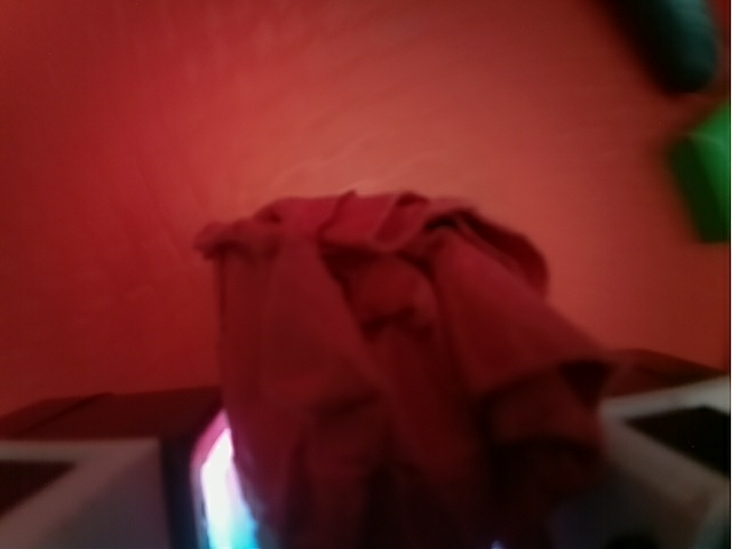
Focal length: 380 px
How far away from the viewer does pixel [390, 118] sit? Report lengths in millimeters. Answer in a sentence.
The camera sees pixel [390, 118] at a depth of 106 millimeters.
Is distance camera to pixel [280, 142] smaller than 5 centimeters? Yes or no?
no
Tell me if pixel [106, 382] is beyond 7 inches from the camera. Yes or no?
no
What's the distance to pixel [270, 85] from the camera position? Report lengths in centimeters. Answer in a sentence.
Seen from the camera, pixel [270, 85] lies at a depth of 10.2 centimeters.
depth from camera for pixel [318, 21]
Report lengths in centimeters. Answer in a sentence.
Relative to the camera, pixel [318, 21] sits at a depth of 10.3 centimeters.
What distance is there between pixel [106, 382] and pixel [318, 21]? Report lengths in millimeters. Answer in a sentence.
A straight line from pixel [106, 382] to pixel [318, 21] would be 115 millimeters long.
